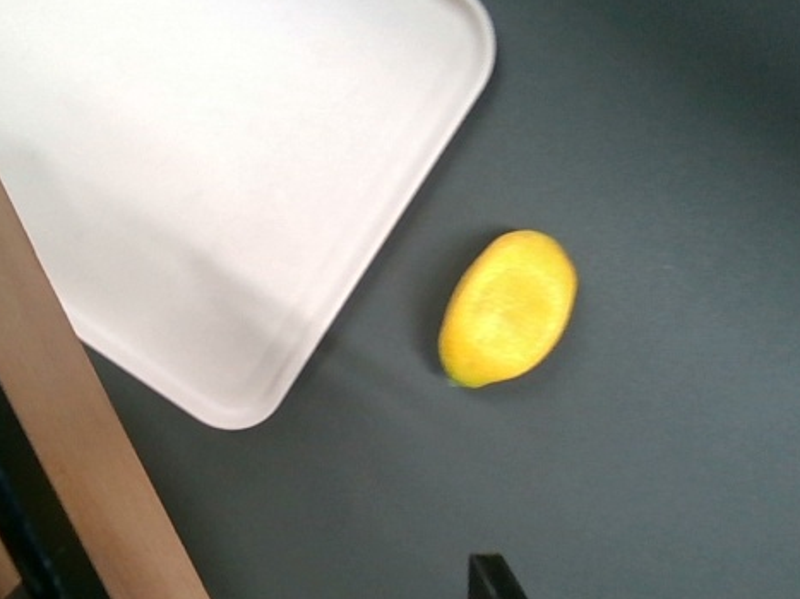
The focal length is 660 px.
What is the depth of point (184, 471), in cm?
41.1
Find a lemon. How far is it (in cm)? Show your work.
Location: (509, 308)
Endpoints: (471, 385), (546, 235)
Apparent size = sqrt((546 - 471)**2 + (385 - 235)**2) = 168 px
Real size ~ 8.3 cm
Distance from the camera = focal length * real size / apparent size = 660 * 8.3 / 168 = 32.6 cm
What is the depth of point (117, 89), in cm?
37.1
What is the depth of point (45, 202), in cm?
39.0
